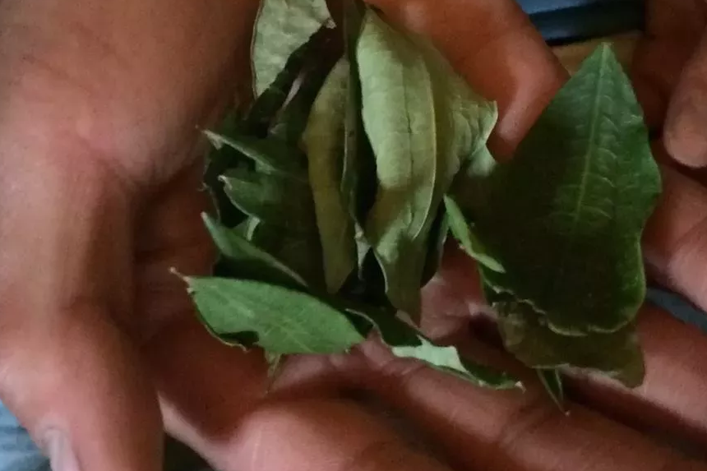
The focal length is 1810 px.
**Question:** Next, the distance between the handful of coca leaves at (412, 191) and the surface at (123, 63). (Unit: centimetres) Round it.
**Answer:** 6 centimetres

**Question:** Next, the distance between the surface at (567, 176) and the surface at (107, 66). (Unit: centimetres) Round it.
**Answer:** 9 centimetres

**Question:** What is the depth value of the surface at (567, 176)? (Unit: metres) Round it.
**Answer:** 0.33 metres

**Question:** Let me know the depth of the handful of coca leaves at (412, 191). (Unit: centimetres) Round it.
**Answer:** 32 centimetres

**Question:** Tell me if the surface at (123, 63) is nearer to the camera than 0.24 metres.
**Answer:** no

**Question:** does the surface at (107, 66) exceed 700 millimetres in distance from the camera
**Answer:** no

